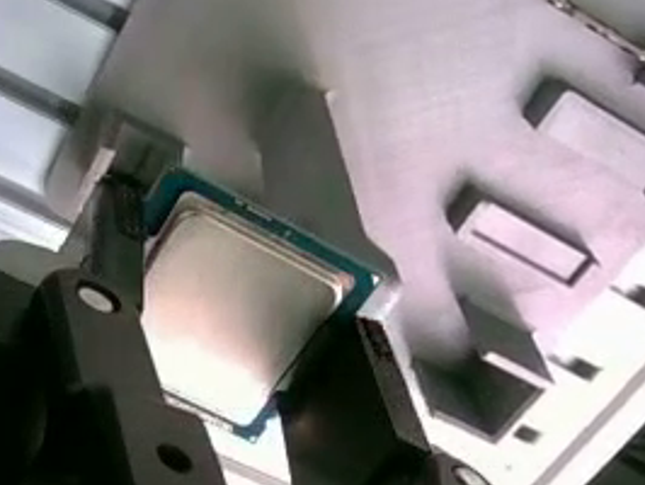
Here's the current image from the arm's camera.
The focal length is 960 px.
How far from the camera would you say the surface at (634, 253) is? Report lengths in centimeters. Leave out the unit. 40.6
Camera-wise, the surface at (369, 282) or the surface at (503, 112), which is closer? surface at (369, 282)
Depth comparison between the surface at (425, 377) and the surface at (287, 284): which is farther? surface at (425, 377)
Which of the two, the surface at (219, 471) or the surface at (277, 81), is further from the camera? surface at (277, 81)
